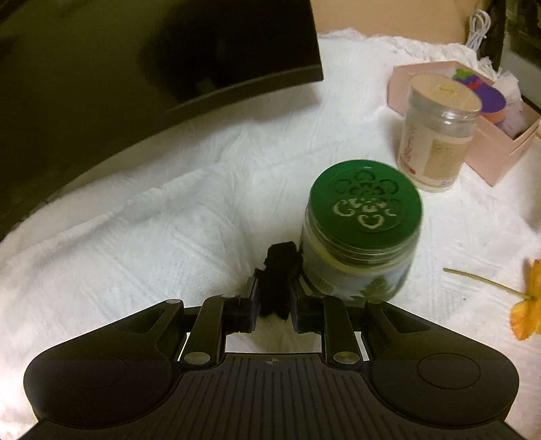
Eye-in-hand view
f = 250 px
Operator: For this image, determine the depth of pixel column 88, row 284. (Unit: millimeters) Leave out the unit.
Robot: 169
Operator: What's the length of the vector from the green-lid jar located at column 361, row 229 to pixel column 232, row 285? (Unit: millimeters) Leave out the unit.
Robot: 89
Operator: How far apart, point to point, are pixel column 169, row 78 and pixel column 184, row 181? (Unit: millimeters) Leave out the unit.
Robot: 96
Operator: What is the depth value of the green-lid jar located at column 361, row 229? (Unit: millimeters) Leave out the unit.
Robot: 118
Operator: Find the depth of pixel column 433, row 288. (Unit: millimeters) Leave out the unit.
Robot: 165
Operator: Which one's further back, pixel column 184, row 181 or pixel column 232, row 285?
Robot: pixel column 184, row 181
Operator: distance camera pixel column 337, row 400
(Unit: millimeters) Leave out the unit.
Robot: 45
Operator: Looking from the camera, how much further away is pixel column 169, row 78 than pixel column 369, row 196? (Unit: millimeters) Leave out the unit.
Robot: 51
